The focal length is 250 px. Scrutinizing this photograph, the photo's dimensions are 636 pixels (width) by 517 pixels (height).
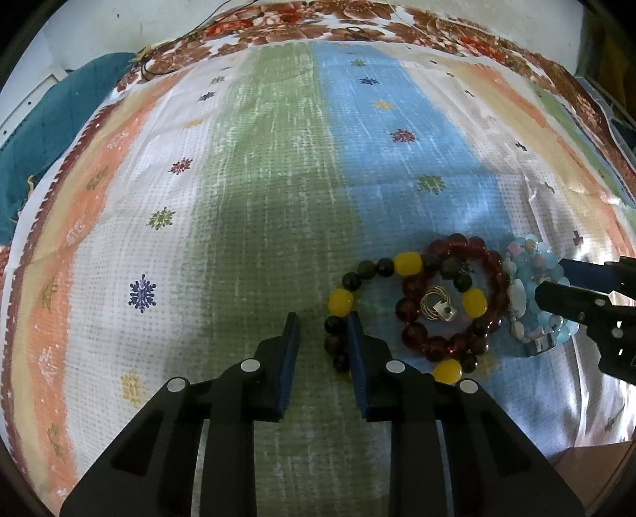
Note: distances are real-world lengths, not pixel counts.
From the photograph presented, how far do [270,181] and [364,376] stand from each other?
0.427 ft

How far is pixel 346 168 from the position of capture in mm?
156

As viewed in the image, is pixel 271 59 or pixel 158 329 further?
pixel 271 59

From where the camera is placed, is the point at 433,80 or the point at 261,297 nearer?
the point at 261,297

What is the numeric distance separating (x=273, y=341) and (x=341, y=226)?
75 mm

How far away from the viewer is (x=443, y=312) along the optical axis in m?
0.11

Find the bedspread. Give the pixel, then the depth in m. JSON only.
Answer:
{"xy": [258, 191], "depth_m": 0.150}

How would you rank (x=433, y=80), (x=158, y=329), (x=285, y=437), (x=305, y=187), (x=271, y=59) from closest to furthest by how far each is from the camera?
(x=285, y=437), (x=158, y=329), (x=305, y=187), (x=433, y=80), (x=271, y=59)

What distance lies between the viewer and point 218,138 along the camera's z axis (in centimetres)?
17.8

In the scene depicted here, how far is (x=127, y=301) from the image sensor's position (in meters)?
0.11

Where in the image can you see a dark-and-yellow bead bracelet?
[350, 296]

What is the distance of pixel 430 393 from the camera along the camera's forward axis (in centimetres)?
6.1

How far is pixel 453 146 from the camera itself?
165mm

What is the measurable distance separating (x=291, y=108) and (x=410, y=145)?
114 millimetres

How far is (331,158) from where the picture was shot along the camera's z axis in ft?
0.53

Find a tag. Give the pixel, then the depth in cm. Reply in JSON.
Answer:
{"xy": [437, 307], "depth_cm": 11.4}

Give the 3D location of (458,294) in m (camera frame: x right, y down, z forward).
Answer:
(0.074, 0.017, 0.118)

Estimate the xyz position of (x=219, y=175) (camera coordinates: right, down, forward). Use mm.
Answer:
(-75, -63, 158)

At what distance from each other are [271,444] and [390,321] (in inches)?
3.18

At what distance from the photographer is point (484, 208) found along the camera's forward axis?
0.449ft

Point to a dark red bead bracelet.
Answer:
(493, 278)
